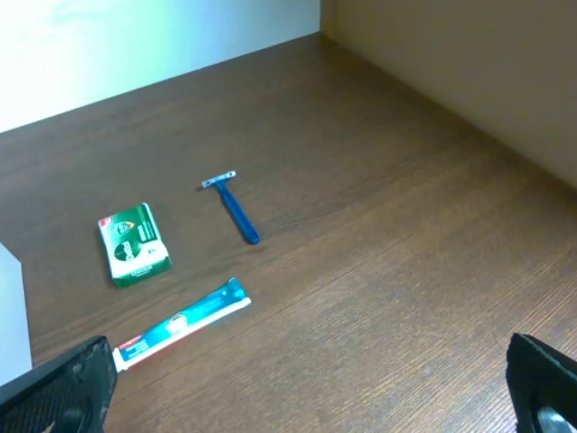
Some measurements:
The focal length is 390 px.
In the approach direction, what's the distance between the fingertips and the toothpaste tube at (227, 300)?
24.3cm in the pointing direction.

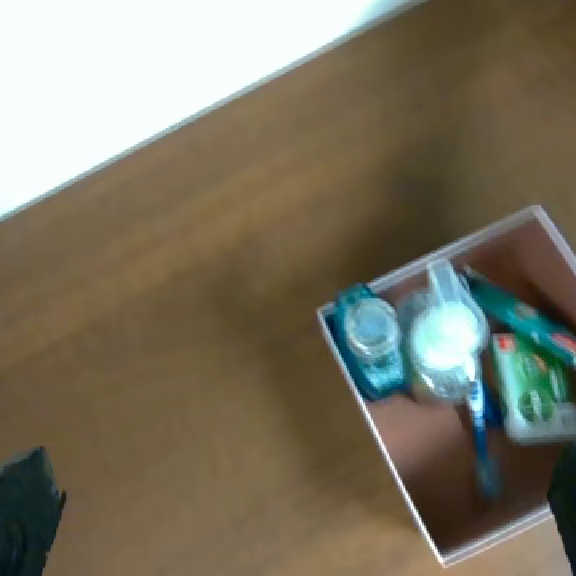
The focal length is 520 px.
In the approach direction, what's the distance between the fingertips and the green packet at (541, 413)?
26.0cm in the pointing direction.

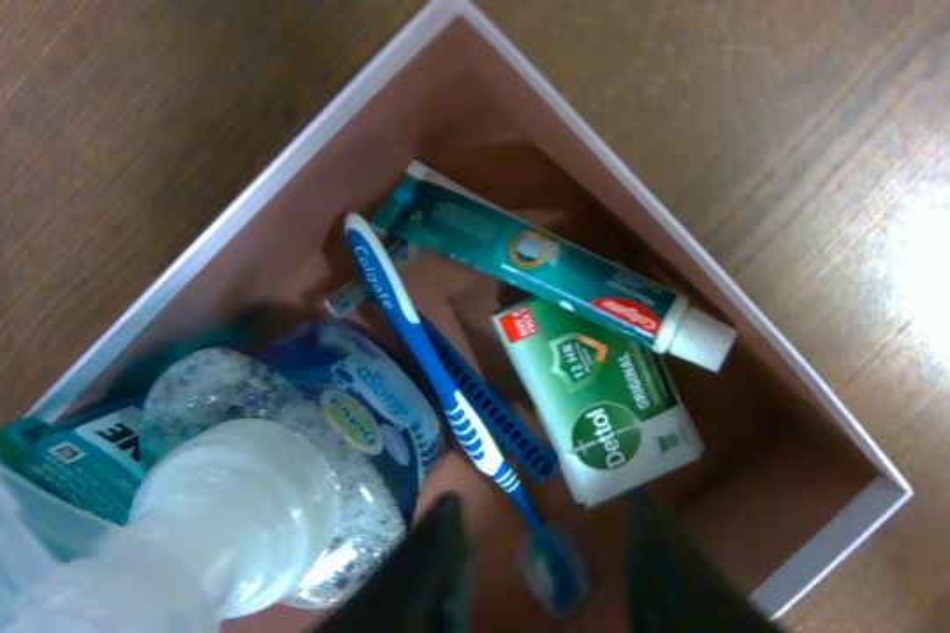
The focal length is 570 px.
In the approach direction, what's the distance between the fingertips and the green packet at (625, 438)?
11.0cm in the pointing direction.

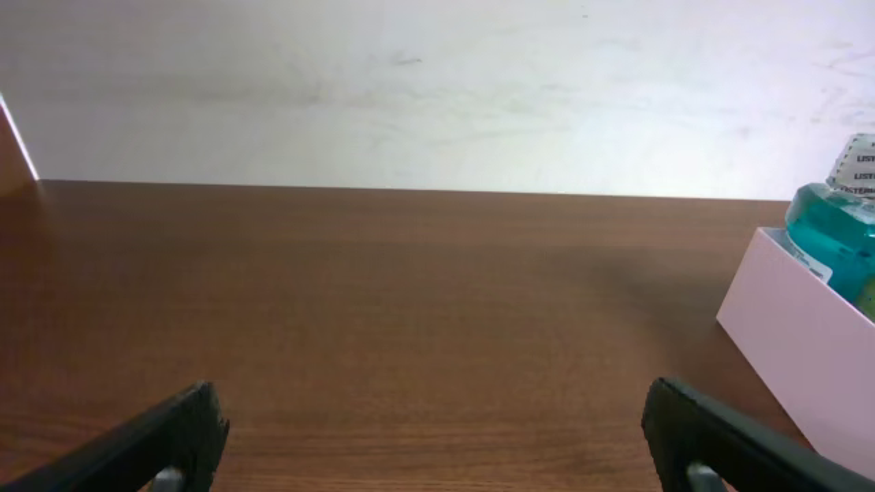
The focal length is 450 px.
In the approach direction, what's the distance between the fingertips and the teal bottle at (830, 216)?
19.9cm in the pointing direction.

